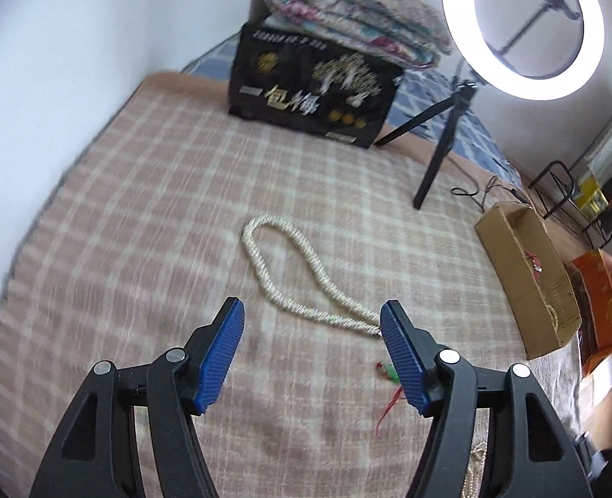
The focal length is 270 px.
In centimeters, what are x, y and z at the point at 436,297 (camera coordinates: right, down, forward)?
(15.4, 5.8, 28.5)

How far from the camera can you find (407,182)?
0.38m

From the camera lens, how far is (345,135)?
0.37m

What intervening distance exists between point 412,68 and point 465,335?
3.403 ft

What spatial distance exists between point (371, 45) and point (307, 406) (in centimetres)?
110.2

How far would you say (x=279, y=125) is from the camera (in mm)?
366

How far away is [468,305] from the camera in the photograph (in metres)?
0.29

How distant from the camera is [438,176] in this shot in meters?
0.42

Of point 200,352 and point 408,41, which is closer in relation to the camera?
point 200,352

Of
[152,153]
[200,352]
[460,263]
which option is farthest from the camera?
[460,263]

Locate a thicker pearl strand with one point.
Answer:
(296, 274)

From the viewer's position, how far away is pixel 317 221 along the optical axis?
11.53 inches

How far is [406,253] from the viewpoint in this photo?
0.30 m

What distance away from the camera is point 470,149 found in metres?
0.60

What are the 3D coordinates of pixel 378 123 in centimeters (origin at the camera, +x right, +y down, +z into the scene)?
(11.0, -18.9, 35.8)

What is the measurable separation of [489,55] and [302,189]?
30.3 centimetres

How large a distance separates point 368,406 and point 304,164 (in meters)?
0.29
